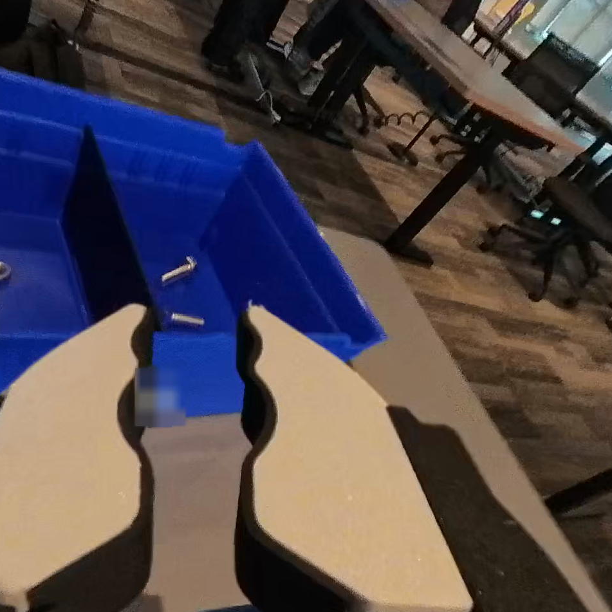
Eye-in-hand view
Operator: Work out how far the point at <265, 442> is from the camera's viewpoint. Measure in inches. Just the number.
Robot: 3
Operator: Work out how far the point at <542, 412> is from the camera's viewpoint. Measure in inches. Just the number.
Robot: 95
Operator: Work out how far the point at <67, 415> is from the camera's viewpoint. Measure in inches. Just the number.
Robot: 3
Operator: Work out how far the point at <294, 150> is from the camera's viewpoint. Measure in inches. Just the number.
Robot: 116
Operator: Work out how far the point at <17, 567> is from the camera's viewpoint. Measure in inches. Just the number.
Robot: 2
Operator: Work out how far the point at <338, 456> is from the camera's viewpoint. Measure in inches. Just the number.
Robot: 3
